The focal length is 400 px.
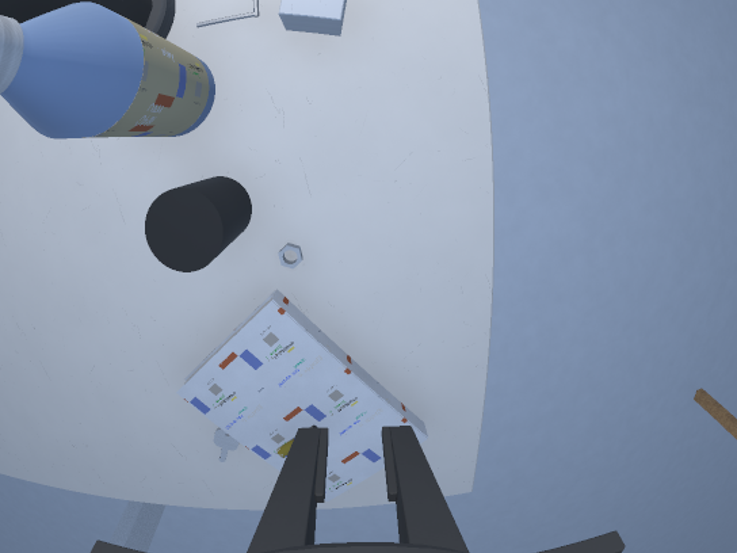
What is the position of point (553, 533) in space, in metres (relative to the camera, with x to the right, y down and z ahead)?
(0.903, 1.217, 1.470)

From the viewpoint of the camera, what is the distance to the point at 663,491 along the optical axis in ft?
4.920

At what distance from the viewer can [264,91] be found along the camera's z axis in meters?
0.252

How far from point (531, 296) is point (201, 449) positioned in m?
0.940

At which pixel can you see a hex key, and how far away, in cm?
(235,16), 22.9 cm

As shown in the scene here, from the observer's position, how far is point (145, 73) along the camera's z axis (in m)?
0.145

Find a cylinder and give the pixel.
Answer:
[197, 222]

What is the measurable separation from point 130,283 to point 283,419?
0.174 metres

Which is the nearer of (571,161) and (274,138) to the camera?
(274,138)

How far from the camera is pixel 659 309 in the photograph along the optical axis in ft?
3.613

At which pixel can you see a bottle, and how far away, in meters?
(83, 73), 0.110 meters

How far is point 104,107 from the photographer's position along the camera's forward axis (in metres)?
0.129

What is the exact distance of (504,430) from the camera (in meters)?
1.195

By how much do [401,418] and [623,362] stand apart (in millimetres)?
1211

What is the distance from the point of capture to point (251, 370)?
0.297 meters

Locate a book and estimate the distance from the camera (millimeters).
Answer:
(294, 392), 306 millimeters

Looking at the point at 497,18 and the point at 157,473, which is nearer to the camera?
the point at 157,473

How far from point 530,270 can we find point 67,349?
102.8cm

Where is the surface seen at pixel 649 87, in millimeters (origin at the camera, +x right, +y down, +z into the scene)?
(832, -550, 864)

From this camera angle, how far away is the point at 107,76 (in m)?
0.120

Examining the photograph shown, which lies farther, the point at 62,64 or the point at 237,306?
the point at 237,306

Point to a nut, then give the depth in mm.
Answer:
[290, 248], 282 mm
